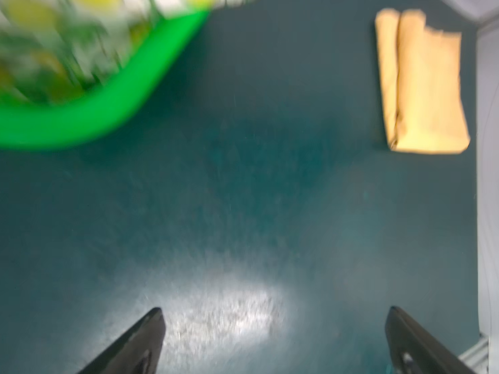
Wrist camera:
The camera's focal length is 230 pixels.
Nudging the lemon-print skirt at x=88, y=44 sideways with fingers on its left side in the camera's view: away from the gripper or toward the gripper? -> toward the gripper
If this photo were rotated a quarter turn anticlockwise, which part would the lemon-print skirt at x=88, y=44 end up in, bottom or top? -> bottom
